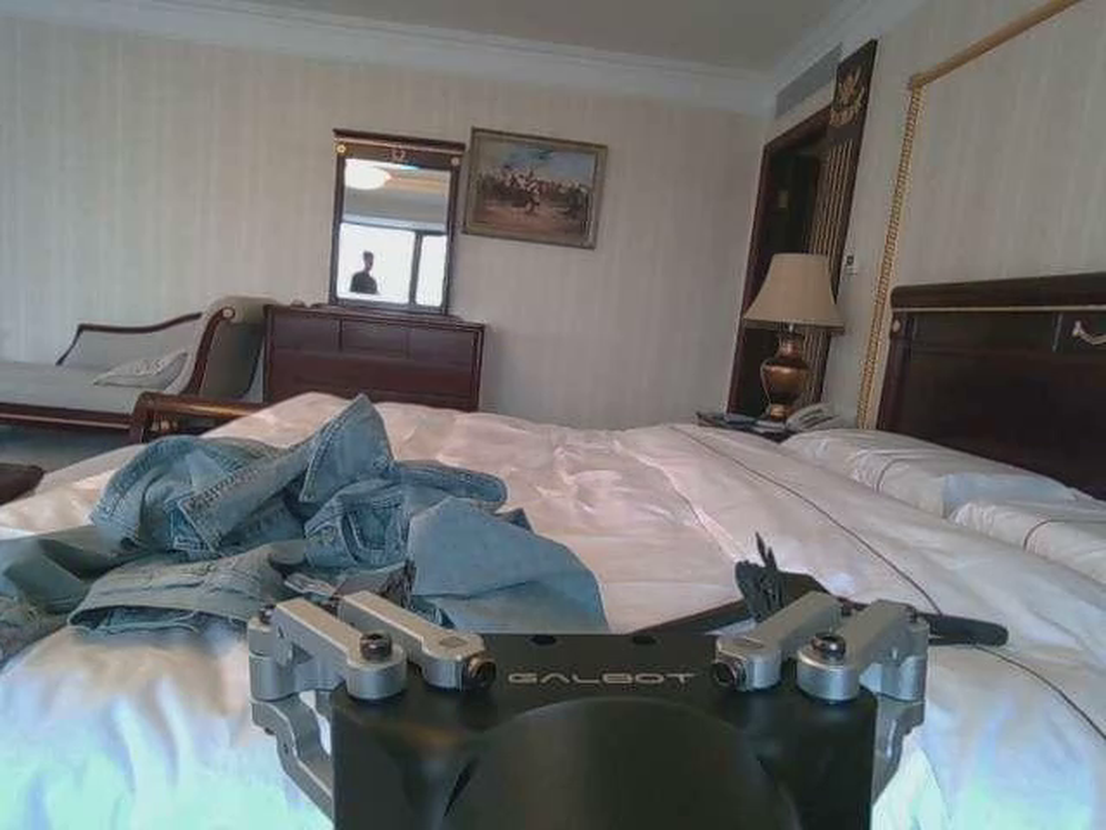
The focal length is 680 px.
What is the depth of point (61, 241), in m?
3.848
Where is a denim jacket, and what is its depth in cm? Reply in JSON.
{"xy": [225, 526], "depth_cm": 75.8}
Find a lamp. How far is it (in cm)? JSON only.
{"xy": [797, 294], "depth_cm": 281.4}
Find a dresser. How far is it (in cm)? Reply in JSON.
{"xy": [408, 358], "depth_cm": 364.6}
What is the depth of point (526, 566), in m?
0.762
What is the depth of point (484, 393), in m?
4.197
